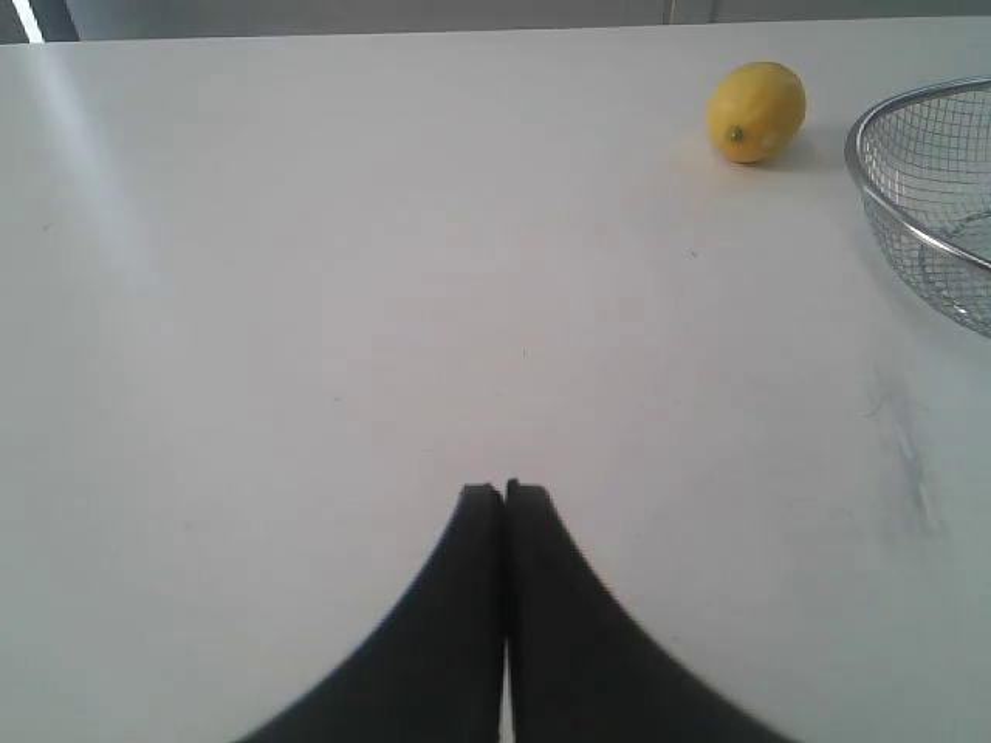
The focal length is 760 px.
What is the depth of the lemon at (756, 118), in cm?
45.1
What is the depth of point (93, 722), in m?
0.226
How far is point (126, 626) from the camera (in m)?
0.249
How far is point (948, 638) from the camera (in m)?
0.244
